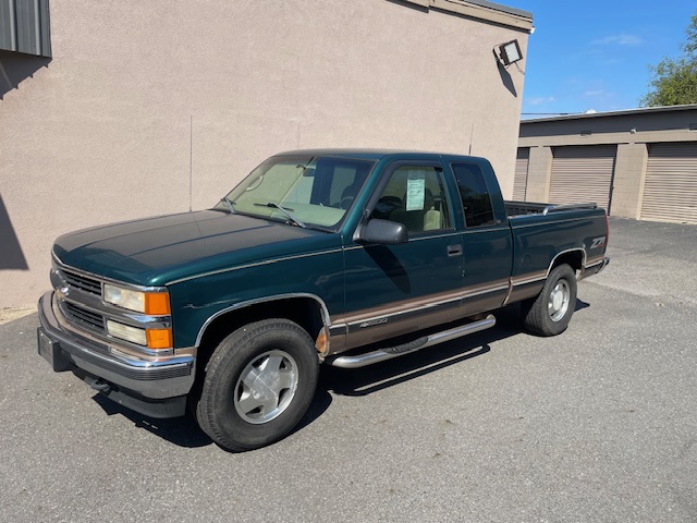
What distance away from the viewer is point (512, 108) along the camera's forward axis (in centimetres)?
1161

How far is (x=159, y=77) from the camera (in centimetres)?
696

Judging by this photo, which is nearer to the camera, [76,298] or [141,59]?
[76,298]

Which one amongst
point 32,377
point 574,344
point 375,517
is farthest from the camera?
point 574,344

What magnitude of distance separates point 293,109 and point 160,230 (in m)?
4.91

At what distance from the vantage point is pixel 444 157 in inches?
186

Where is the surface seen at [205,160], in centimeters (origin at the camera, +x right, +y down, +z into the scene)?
(-200, -141, 751)

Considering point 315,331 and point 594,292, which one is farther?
point 594,292

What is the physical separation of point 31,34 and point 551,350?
6.60 metres

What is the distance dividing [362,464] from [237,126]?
5656mm

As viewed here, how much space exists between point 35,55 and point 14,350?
3315 mm

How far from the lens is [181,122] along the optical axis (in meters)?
7.21

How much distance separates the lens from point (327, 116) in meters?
8.69

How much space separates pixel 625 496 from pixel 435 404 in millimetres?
1466

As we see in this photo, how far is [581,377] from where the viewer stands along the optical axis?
16.1 ft

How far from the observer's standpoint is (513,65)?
1139 cm

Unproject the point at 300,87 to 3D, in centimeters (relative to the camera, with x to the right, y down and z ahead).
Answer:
(-75, -268, 828)

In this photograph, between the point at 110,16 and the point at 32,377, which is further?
the point at 110,16

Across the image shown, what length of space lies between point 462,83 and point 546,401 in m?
7.82

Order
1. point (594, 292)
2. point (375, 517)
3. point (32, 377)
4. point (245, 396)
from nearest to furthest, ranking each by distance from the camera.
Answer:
point (375, 517)
point (245, 396)
point (32, 377)
point (594, 292)

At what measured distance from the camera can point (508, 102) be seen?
37.8 ft

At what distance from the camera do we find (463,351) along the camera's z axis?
5.47m

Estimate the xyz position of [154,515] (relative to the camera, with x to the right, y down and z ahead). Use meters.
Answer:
(-1.03, 1.35, 2.85)
